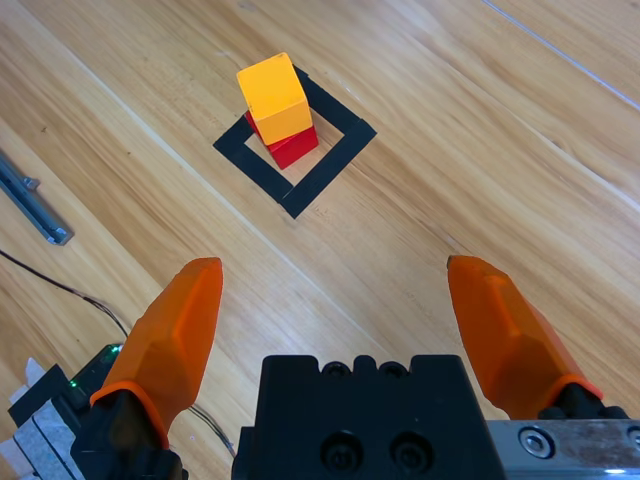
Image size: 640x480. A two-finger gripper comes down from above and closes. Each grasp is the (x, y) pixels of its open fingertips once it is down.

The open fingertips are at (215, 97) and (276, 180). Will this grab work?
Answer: No

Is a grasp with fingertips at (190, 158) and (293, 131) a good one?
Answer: No

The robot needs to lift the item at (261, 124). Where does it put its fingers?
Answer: [[243, 127], [317, 95]]

